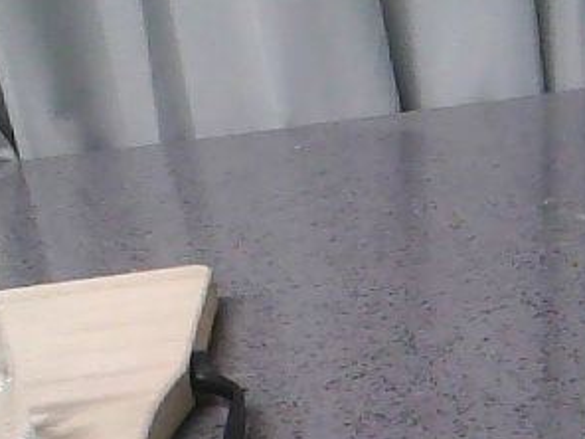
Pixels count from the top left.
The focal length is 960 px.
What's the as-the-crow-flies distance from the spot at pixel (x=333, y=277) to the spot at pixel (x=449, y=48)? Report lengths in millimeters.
343 mm
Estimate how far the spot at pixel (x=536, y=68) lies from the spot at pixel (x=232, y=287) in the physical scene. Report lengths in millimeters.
379 mm
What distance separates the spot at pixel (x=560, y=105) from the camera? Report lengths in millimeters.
686 mm
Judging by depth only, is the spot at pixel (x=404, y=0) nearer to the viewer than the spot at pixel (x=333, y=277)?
no
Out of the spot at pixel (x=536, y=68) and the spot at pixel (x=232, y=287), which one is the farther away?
the spot at pixel (x=536, y=68)
